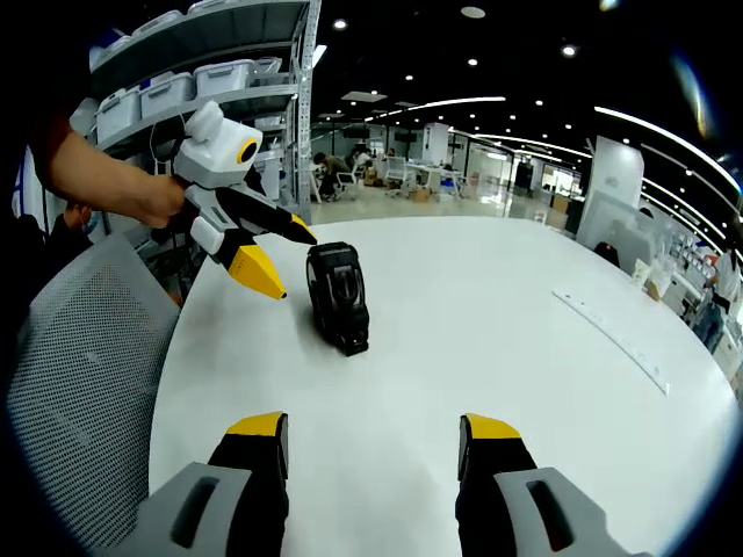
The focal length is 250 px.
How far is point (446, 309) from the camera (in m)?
0.305
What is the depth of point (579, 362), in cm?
21.9
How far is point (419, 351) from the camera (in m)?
0.242
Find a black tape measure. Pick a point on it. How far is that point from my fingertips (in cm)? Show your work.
Where the fingertips would meet: at (382, 408), depth ≈ 12.5 cm
Black tape measure: at (333, 269), depth ≈ 22.2 cm
Forward = object depth - fingertip depth = 22.2 - 12.5 = 9.7 cm
Right of the fingertips ≈ -4.2 cm
Down from the fingertips ≈ -8.6 cm
Total distance = √(forward² + right² + down²) = √(9.7² + (-4.2)² + (-8.6)²) = 13.6 cm
